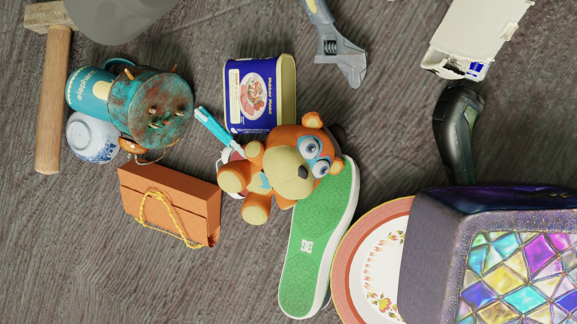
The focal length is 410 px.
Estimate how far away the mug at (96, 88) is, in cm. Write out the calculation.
Edges: (118, 57), (92, 117)
Physical span parallel to the image plane ≈ 10.8 cm
Span in pixels = √((118 − 92)² + (117 − 57)²) = 65 px
Depth = focal length × physical span / span in pixels = 410 × 10.8 / 65 = 68.1 cm
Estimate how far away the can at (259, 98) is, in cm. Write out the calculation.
Edges: (258, 58), (258, 134)
Physical span parallel to the image plane ≈ 11.1 cm
Span in pixels = 134 − 58 = 76 px
Depth = focal length × physical span / span in pixels = 410 × 11.1 / 76 = 59.9 cm
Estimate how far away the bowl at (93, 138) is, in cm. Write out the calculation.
Edges: (65, 131), (119, 149)
Physical span parallel to the image plane ≈ 10.3 cm
Span in pixels = √((119 − 65)² + (149 − 131)²) = 57 px
Depth = focal length × physical span / span in pixels = 410 × 10.3 / 57 = 74.1 cm
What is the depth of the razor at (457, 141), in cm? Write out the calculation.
Edges: (464, 85), (452, 184)
Physical span parallel to the image plane ≈ 12.7 cm
Span in pixels = √((464 − 452)² + (184 − 85)²) = 100 px
Depth = focal length × physical span / span in pixels = 410 × 12.7 / 100 = 52.1 cm
